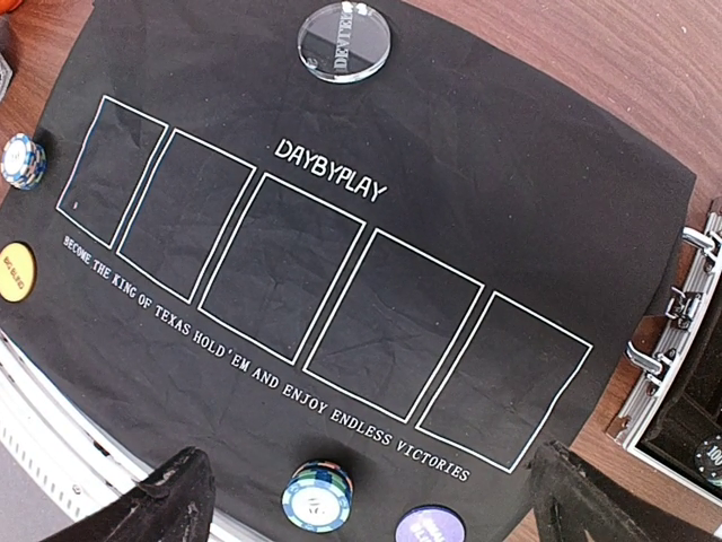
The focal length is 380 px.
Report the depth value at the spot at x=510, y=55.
21.8 centimetres.
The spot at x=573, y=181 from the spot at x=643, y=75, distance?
12.9 centimetres.
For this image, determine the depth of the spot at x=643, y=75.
21.7 centimetres.
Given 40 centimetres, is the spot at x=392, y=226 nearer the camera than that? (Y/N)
Y.
